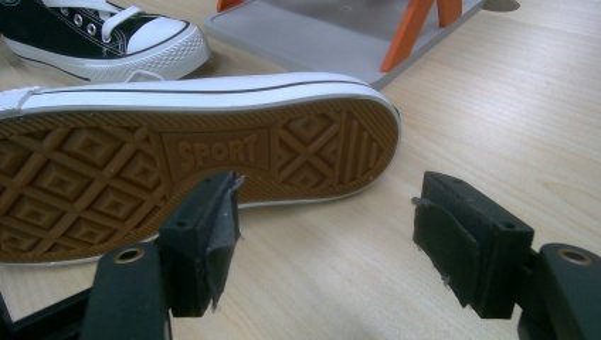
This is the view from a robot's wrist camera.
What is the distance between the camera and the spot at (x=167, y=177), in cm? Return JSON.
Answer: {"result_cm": 16.0}
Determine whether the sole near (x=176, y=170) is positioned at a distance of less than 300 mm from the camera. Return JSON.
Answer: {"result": true}
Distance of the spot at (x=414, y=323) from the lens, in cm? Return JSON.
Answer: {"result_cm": 14.4}
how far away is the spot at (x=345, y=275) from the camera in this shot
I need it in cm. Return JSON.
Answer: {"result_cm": 16.1}
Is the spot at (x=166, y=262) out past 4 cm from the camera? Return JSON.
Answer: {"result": true}
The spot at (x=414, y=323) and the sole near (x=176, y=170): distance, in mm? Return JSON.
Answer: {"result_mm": 138}
